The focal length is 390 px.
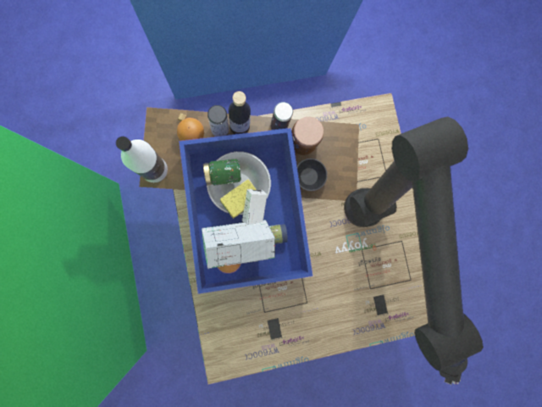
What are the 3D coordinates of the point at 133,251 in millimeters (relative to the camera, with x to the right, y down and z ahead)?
(-617, 215, 1729)

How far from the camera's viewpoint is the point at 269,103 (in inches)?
72.73

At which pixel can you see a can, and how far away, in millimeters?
[281,116], 1032 millimeters

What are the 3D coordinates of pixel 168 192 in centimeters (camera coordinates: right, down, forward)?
(-47.2, -5.2, 176.8)

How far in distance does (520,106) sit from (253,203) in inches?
66.35

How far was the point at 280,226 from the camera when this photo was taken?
108.9 centimetres

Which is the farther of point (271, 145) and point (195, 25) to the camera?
point (195, 25)

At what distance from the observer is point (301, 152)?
112.6 centimetres

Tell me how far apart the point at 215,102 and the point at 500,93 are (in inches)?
56.22

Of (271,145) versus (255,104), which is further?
(255,104)

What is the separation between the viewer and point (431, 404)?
1759 millimetres

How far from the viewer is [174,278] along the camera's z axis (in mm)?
1731

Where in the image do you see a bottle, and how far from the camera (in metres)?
(239, 114), 0.992 metres

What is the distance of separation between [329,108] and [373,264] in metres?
0.490

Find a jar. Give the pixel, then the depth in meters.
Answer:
(306, 135), 1.061 meters

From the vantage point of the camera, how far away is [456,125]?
0.665m

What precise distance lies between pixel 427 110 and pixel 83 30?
5.562 ft

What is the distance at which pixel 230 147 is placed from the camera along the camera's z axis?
111.3cm

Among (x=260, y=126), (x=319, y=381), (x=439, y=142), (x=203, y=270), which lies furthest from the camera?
(x=319, y=381)

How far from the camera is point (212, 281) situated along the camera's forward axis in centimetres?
110.2
